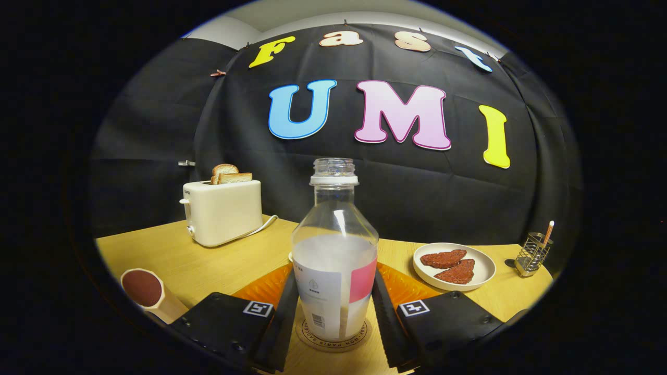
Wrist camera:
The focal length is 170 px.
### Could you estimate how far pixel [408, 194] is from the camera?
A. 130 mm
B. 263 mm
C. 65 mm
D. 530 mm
D. 530 mm

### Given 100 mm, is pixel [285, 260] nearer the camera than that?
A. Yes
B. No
B. No

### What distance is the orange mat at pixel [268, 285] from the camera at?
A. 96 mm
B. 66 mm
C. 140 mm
A. 96 mm

